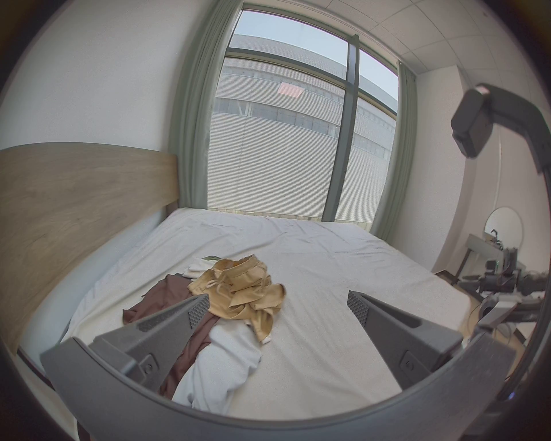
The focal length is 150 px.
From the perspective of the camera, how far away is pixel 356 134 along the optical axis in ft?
4.738

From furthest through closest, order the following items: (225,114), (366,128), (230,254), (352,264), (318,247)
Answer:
(366,128) > (225,114) > (318,247) > (352,264) > (230,254)

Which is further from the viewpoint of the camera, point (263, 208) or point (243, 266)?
point (263, 208)

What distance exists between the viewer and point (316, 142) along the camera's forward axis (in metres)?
1.477

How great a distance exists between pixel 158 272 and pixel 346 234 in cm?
141.1

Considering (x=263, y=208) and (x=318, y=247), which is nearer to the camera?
(x=318, y=247)

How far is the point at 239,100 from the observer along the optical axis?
46.27 inches

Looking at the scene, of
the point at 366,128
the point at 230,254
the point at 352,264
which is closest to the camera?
the point at 230,254

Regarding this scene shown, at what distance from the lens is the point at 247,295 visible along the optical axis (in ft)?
1.259

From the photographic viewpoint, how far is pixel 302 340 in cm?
35.5

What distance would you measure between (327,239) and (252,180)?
0.904m

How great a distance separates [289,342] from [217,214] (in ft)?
3.607

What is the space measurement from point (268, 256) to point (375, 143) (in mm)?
1882

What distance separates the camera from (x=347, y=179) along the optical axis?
157.9cm

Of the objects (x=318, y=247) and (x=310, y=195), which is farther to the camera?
(x=310, y=195)

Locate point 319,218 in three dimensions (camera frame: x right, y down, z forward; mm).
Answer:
(540, -30, 1782)

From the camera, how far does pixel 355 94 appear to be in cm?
122.9

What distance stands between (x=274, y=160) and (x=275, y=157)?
3.3 centimetres

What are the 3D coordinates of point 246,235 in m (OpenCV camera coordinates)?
(-0.182, 0.093, 0.946)

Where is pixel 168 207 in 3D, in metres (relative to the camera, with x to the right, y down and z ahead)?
(-0.948, -0.123, 1.146)

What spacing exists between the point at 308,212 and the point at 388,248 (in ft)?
3.056

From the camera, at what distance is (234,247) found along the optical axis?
779 millimetres

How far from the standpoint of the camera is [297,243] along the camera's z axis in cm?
96.8
